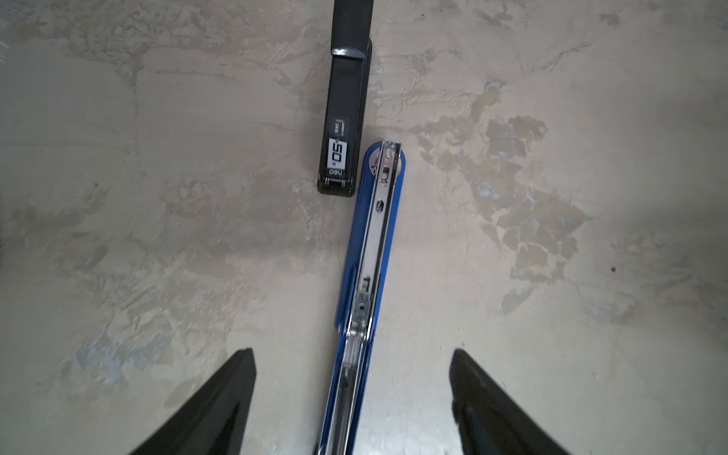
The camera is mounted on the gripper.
Operator: Give an estimate of the distance between the surface at (169, 54) and the black stapler @ (344, 118).
Robot: 185 millimeters
Operator: Give an estimate of the distance between the surface at (579, 126) and the surface at (480, 271).
Robot: 172 millimeters
Operator: Give an estimate of the distance between the surface at (102, 212) and the surface at (257, 115).
Robot: 145 millimeters
Operator: Give an estimate of the distance between the surface at (188, 132) and the surface at (609, 436).
Robot: 415 millimeters
Operator: the depth at the black stapler @ (344, 118)?
Robot: 185 millimeters
Operator: I'm checking: the surface at (169, 54) further than 94 millimeters from the camera? True or false?
Robot: True
Operator: Where along the depth axis is the surface at (480, 271), counting from the camera?
Robot: 216 millimeters
Operator: Give the depth of the surface at (579, 126) relative to the camera.
Robot: 247 millimeters
